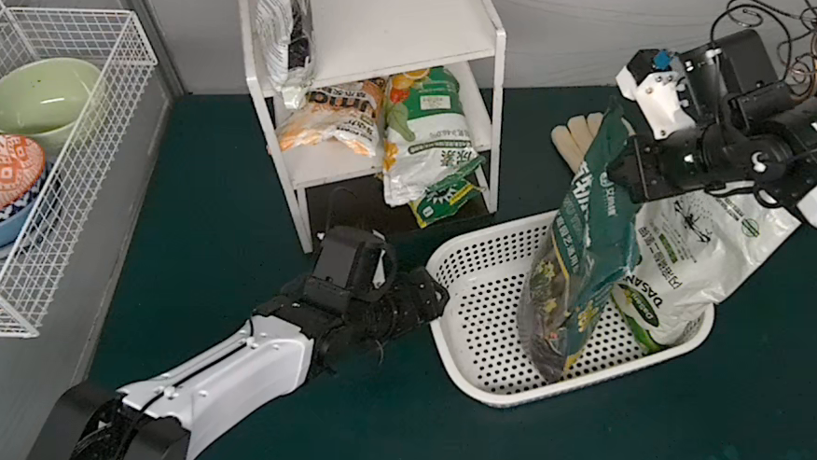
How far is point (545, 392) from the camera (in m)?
0.804
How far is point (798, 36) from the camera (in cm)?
85.6
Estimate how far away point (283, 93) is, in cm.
74.1
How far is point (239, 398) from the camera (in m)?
0.533
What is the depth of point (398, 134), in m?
0.899
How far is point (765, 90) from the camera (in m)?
0.557
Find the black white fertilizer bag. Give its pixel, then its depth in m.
(284, 40), 0.688 m
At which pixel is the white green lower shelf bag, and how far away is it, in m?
(428, 139), 0.889 m
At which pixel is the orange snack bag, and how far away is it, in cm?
(353, 116), 86.1 cm
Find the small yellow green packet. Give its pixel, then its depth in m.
(435, 205), 1.025 m
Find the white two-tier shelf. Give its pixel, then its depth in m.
(407, 17), 0.888 m
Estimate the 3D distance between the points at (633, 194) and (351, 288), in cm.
30.1
